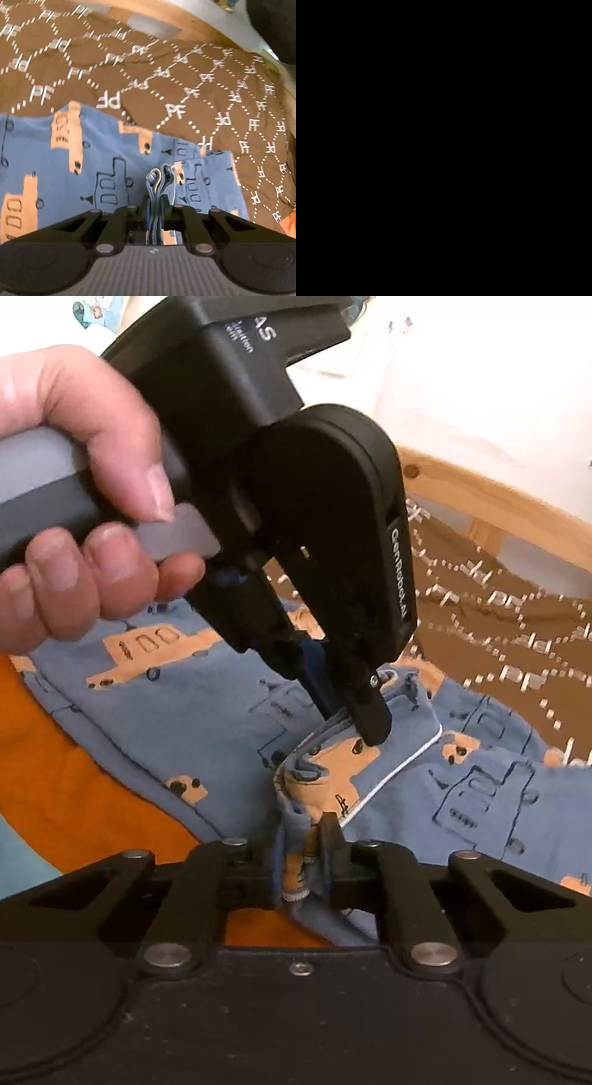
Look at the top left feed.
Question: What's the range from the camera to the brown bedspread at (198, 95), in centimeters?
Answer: 29.1 cm

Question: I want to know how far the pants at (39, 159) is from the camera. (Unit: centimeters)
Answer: 14.3 cm

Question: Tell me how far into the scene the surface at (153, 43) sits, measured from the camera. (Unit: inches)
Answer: 12.6 in

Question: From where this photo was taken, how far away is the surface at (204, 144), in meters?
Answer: 0.253 m

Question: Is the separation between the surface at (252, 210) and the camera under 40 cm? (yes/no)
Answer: Yes

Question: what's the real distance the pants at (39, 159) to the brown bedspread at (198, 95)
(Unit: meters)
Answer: 0.270 m

